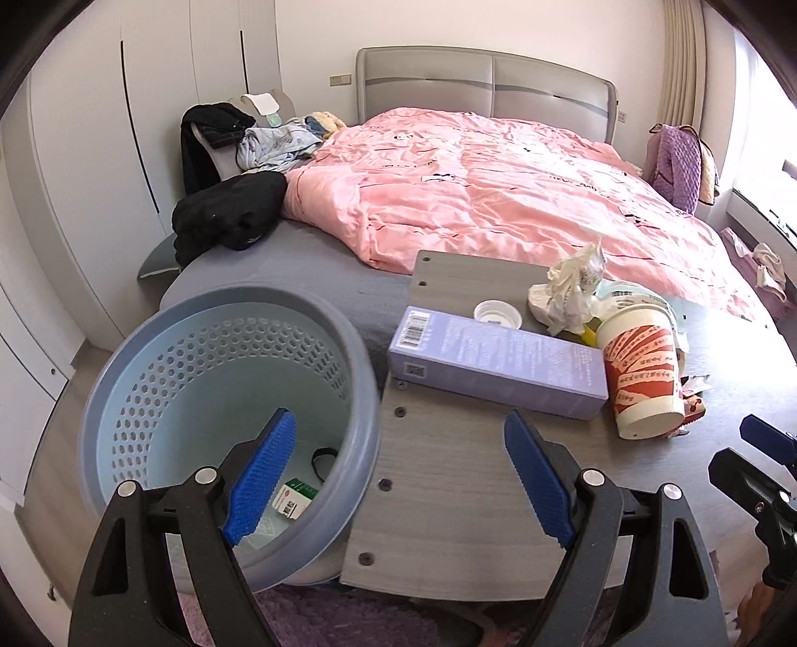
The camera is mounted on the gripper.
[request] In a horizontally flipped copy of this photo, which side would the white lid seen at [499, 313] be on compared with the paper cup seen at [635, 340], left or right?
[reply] right
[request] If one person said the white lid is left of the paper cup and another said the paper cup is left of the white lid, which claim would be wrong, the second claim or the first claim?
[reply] the second claim
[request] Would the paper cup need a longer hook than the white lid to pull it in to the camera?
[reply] no
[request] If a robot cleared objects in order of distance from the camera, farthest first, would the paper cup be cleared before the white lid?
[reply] no
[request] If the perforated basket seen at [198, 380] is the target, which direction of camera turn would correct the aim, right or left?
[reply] left
